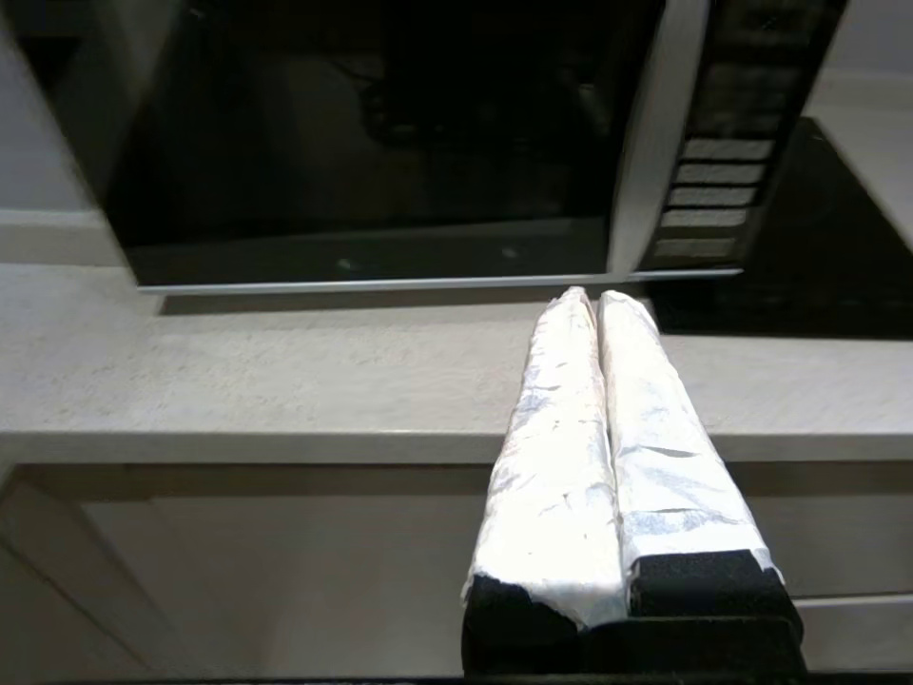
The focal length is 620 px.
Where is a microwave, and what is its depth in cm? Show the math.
Location: (327, 144)
Edges: (68, 146), (785, 146)
Size in the image = 785 - 68 = 717 px
Actual size: about 48.5 cm
Distance = focal length * actual size / size in the image = 620 * 48.5 / 717 = 41.9 cm
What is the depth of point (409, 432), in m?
0.441
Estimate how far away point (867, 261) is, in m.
0.624
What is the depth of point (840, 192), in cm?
71.1
